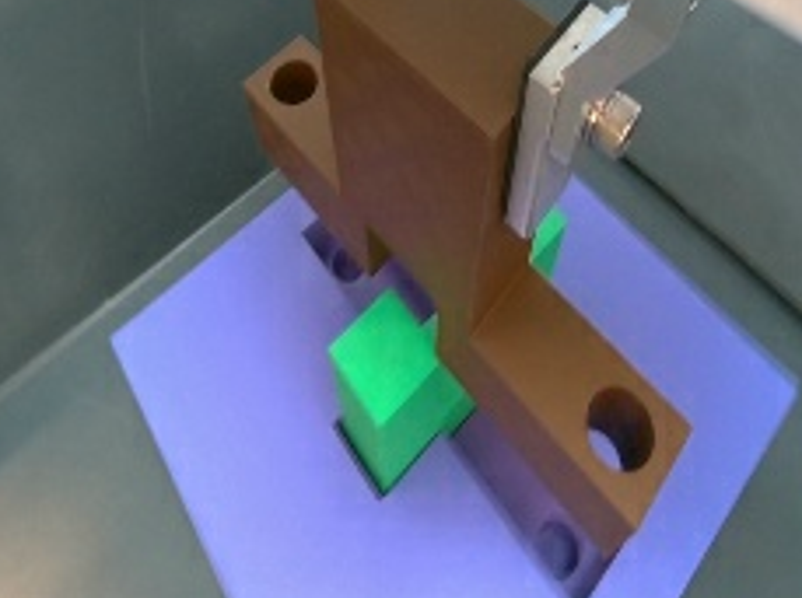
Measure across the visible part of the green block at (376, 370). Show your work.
Actual size ~ 5.6 cm
Opposite edges: (342, 332), (433, 434)
Apparent size = sqrt((433 - 342)**2 + (434 - 332)**2) = 137 px
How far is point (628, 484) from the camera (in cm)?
14.6
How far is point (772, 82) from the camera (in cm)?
32.2
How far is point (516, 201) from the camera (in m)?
0.124
